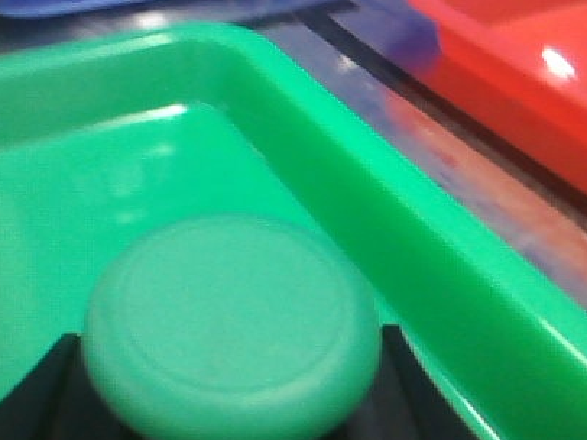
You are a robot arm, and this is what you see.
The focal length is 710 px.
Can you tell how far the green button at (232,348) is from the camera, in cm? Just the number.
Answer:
8.1
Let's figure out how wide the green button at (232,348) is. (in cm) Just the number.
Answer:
3.5
